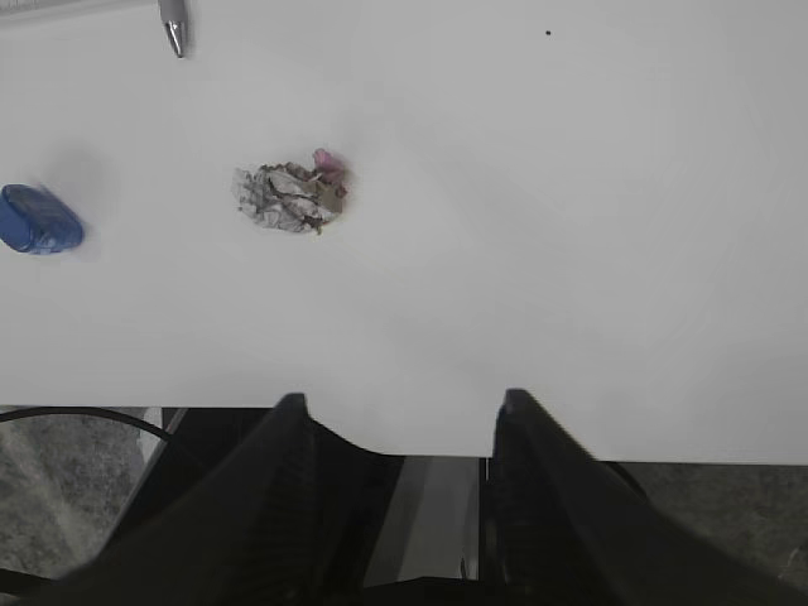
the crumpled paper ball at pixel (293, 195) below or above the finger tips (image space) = above
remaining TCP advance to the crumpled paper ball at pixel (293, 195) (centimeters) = 19
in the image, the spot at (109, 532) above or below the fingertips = below
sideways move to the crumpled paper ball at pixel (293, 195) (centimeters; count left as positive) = 5
